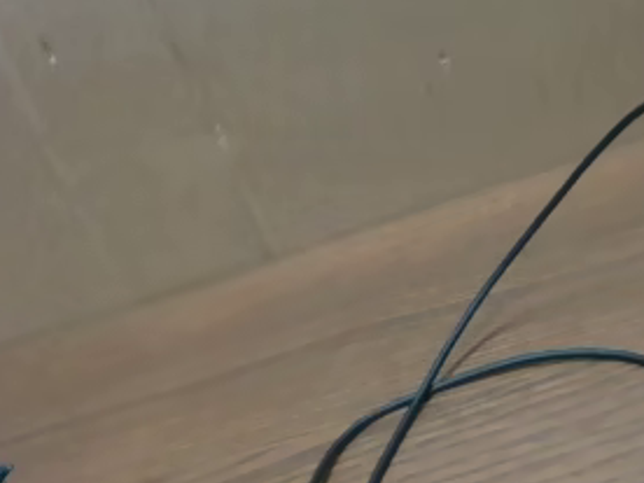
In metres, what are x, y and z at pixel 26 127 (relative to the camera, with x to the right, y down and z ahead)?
(-0.244, -0.095, 0.645)

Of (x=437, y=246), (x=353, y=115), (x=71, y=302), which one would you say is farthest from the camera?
(x=71, y=302)

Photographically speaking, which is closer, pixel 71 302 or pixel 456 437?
pixel 456 437

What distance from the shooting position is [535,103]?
23.27 inches

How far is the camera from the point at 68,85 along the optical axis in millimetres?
626

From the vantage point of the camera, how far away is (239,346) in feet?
1.811

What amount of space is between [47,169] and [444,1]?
35.9 centimetres

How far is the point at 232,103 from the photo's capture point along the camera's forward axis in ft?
2.027

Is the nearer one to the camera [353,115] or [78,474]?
[78,474]

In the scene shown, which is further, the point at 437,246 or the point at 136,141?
the point at 136,141

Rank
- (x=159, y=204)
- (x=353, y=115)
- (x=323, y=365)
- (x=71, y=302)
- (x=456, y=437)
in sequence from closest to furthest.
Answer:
1. (x=456, y=437)
2. (x=323, y=365)
3. (x=353, y=115)
4. (x=159, y=204)
5. (x=71, y=302)

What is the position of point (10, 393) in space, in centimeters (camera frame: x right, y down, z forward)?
(-25.5, 12.5, 64.0)

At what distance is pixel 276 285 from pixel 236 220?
77 millimetres

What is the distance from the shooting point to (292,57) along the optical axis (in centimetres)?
59.7

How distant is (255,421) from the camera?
463 millimetres

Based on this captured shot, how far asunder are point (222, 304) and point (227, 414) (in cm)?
15.9

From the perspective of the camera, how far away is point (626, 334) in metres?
0.394

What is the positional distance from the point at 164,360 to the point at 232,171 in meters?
0.166

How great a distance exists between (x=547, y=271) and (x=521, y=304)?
0.035 m

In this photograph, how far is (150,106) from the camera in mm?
626

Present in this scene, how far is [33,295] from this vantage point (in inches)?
28.12

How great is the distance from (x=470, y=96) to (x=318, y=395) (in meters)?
0.276

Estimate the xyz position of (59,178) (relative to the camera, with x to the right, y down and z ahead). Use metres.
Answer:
(-0.223, -0.054, 0.662)
